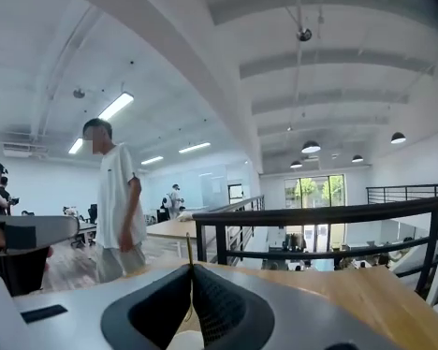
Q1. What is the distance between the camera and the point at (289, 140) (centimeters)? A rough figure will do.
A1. Close to 525 centimetres.

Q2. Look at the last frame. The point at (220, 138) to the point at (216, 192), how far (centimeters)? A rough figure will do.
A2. It's about 193 centimetres.

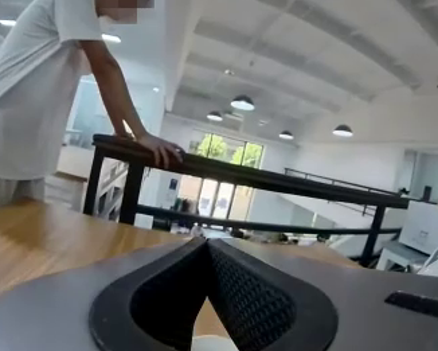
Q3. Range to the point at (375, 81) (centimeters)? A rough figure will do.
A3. I'd say 380 centimetres.

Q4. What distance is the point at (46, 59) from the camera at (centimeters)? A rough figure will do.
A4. It's 36 centimetres away.

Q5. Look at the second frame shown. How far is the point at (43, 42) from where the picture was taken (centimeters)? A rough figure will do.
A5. About 34 centimetres from the camera.

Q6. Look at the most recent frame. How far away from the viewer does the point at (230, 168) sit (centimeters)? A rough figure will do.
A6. Roughly 73 centimetres.

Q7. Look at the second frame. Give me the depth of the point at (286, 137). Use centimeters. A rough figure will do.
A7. Somewhere near 612 centimetres.

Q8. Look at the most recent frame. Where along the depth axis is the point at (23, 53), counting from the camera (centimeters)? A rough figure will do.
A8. 32 centimetres.

